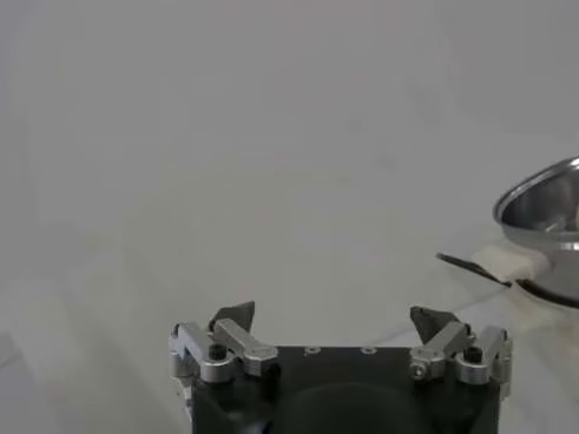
The distance between the lens and the spot at <576, 281> is 32.1 cm.
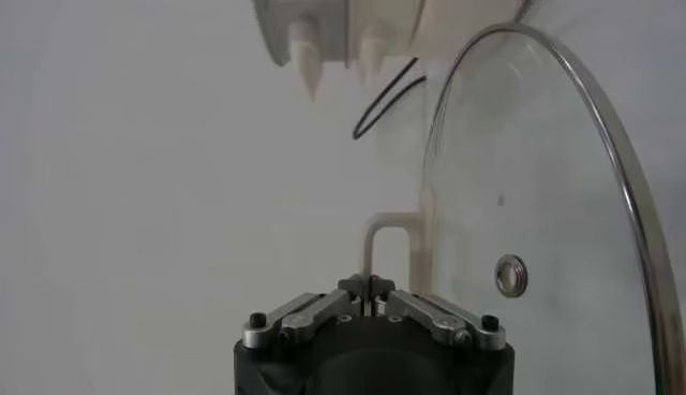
The distance between the lens and the spot at <318, 281> is 61.3 cm.
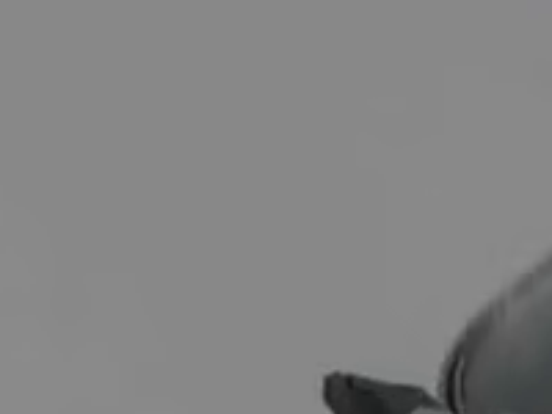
The distance between the lens and the spot at <269, 86> is 59.8 cm.
